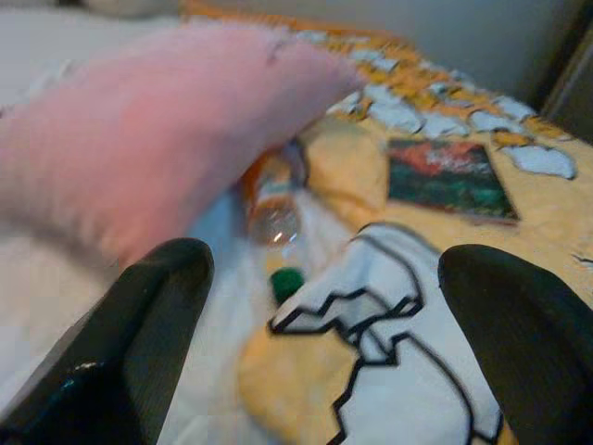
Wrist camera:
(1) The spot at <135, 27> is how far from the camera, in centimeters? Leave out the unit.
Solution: 97.2
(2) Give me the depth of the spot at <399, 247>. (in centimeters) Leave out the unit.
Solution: 33.8
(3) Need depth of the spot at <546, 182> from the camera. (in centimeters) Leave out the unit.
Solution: 56.1
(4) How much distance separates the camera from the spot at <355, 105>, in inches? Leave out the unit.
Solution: 28.2
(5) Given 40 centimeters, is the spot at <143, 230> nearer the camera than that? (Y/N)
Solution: Y
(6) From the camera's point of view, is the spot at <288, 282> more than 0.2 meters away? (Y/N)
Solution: Y
